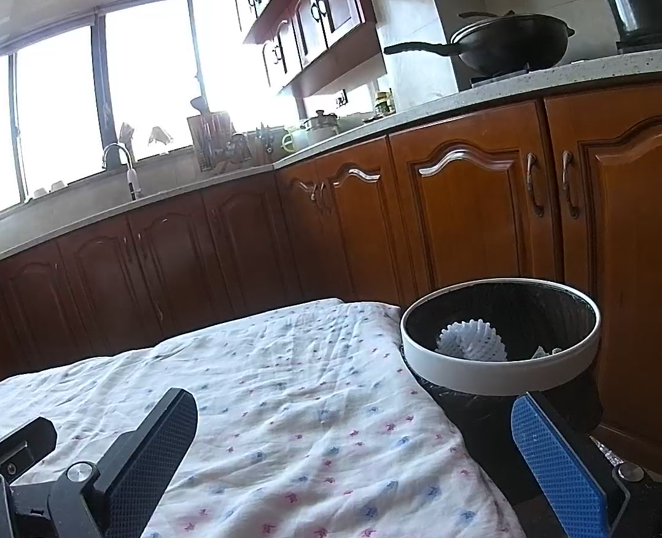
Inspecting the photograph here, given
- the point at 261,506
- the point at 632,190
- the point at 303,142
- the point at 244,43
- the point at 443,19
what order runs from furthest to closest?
the point at 244,43 → the point at 303,142 → the point at 443,19 → the point at 632,190 → the point at 261,506

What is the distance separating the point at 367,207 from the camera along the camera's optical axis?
111.1 cm

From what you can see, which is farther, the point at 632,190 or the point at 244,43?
the point at 244,43

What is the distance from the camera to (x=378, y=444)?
0.813 ft

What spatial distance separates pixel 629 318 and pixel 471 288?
33.4 centimetres

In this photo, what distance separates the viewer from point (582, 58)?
0.816 meters

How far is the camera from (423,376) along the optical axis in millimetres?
306

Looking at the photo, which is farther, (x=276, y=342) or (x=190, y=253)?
(x=190, y=253)

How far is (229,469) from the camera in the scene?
0.249 m

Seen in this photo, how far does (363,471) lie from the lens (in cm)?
22.4

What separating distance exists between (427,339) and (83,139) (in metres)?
2.402

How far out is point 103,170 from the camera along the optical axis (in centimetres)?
188.5

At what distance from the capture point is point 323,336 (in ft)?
1.502

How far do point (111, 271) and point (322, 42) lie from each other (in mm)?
1380

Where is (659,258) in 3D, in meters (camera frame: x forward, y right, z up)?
(0.408, 0.491, 0.022)

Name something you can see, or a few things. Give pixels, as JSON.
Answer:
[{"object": "white foam net", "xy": [470, 340]}]

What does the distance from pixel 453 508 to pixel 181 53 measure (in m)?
2.681

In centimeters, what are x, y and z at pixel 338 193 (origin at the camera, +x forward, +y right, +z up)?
(125.5, 2.3, 25.2)
